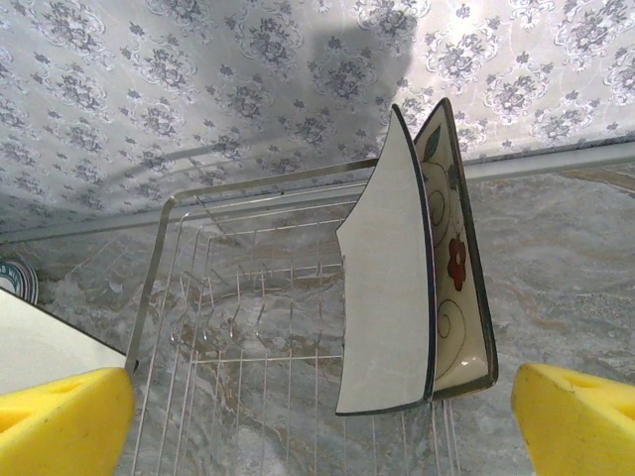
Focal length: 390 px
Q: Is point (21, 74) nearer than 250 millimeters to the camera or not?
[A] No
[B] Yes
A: A
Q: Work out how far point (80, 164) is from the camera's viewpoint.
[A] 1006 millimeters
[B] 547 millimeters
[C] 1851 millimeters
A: B
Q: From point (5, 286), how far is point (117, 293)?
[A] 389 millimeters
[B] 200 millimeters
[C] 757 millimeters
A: B
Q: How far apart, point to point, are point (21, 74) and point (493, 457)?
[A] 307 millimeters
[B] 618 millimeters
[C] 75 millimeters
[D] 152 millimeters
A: B
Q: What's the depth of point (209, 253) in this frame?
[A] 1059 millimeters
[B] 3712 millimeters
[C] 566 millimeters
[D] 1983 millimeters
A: C
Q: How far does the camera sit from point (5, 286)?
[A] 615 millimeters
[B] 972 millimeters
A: A
